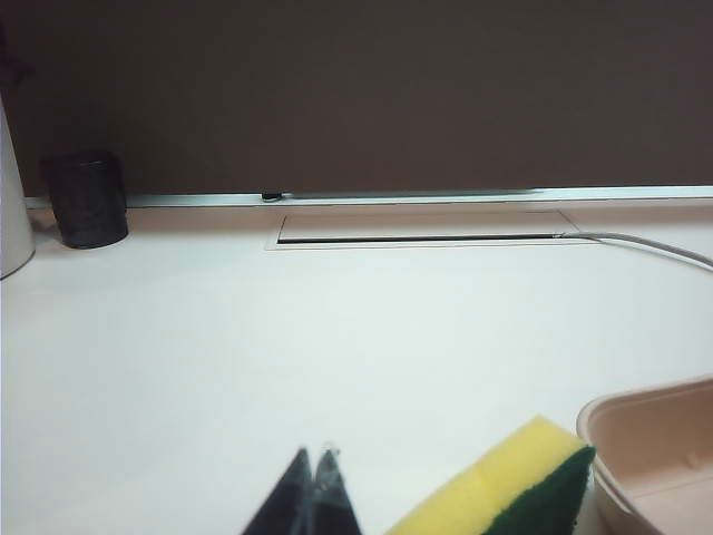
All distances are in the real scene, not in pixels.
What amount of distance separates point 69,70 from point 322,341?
48.7cm

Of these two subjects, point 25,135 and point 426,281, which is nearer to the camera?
point 426,281

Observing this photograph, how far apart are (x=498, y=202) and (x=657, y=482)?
19.26 inches

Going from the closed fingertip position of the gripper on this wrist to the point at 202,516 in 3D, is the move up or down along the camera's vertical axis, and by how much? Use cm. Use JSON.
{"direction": "down", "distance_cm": 9.6}

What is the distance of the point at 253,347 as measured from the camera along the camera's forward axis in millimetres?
414

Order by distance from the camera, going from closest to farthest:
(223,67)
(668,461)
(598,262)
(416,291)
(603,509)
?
(603,509), (668,461), (416,291), (598,262), (223,67)

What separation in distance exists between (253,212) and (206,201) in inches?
2.82

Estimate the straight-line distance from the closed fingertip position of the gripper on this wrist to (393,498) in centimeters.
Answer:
21.2

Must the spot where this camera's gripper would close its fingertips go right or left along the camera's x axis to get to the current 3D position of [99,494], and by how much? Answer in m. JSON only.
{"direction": "left", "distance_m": 0.142}

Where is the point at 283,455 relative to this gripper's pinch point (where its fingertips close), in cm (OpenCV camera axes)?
(-4.2, 7.7, 21.9)

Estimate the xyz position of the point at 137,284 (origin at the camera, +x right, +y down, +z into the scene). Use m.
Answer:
(-0.229, 0.016, 0.509)

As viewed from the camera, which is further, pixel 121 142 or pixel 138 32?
pixel 121 142

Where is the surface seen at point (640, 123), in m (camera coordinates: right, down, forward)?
(0.362, -0.192, 0.672)

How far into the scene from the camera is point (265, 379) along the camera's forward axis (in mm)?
377

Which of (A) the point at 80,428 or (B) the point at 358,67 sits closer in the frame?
(A) the point at 80,428

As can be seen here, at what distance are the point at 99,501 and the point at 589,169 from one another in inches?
26.57

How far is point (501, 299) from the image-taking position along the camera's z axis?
1.585ft

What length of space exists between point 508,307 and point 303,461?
0.249 meters

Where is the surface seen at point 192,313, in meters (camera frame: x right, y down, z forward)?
(-0.158, 0.041, 0.461)

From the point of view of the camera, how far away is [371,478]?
0.977ft

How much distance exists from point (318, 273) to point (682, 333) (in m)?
0.338

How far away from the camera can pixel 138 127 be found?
2.155 feet

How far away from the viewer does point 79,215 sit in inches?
22.72

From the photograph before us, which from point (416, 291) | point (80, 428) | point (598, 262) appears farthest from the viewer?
point (598, 262)

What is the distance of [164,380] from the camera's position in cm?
37.7

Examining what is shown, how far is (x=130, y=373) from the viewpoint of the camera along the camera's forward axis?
384mm

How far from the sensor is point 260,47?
614 mm
